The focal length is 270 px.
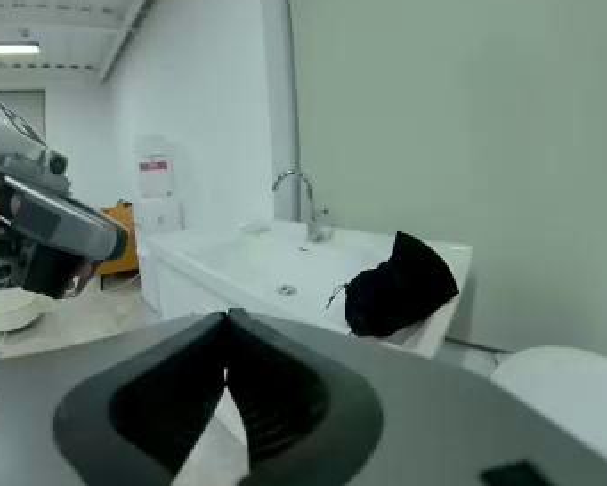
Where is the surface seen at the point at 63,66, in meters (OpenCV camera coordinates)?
(-3.417, -2.443, 2.300)

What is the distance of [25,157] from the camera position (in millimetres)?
144

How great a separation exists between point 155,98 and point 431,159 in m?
2.02

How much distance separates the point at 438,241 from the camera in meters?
0.91

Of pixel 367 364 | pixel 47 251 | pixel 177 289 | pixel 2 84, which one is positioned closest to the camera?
pixel 367 364

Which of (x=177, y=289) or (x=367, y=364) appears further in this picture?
(x=177, y=289)

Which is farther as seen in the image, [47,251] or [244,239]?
[244,239]

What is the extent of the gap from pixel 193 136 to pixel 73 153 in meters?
2.93

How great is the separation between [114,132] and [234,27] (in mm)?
2872

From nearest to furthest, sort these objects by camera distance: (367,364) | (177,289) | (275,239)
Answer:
(367,364) < (177,289) < (275,239)

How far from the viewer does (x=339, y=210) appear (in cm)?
112.8

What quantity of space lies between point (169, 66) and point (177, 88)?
0.24 m

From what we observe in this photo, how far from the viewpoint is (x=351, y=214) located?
1094 millimetres

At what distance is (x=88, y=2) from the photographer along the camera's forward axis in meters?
1.31

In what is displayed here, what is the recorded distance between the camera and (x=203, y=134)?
1.36 meters

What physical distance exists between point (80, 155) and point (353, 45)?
3946 mm

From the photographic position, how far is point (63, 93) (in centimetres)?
243.0

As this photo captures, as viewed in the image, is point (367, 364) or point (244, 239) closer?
point (367, 364)

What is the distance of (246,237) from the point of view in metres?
1.09

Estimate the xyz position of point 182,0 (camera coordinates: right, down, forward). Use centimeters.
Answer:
(-74.2, -161.9, 120.5)

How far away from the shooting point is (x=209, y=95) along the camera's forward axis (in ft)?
4.11

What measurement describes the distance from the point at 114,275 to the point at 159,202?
110.8 cm

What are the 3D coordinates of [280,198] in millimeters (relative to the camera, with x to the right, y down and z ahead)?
(-96, -189, 1155)
